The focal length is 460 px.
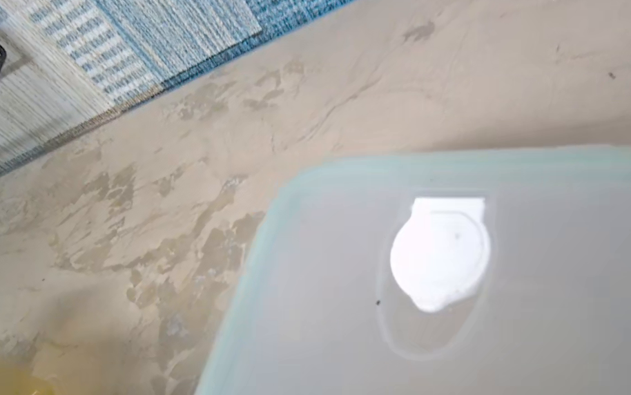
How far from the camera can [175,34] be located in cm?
48.9

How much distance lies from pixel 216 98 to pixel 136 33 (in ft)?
0.423

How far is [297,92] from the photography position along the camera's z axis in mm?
364

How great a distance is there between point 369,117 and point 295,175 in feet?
0.194

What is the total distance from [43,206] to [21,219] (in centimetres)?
3.4

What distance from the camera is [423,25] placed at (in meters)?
0.328

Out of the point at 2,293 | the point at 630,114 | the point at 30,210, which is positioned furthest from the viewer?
the point at 30,210

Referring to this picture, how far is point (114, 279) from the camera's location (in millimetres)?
359

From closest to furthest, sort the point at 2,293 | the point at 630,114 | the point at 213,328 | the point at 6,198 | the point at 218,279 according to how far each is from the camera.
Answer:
the point at 630,114
the point at 213,328
the point at 218,279
the point at 2,293
the point at 6,198

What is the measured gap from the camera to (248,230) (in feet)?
1.009

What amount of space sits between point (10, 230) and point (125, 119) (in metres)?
0.159

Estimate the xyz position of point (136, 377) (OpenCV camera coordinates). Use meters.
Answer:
(-0.110, 0.105, 0.289)

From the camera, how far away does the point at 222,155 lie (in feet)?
1.226

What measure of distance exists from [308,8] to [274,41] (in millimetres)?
53

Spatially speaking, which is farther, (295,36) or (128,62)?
(128,62)

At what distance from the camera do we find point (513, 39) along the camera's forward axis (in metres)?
0.276

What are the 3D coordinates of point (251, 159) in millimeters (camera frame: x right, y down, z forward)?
(-44, -23, 349)

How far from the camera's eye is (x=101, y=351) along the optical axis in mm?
321

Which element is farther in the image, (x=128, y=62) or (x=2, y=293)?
(x=128, y=62)

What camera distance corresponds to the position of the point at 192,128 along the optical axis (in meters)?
0.419

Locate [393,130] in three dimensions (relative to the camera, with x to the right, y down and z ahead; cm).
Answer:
(4.9, -3.7, 28.8)

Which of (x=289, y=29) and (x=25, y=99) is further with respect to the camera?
(x=25, y=99)

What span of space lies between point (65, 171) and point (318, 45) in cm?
30.1
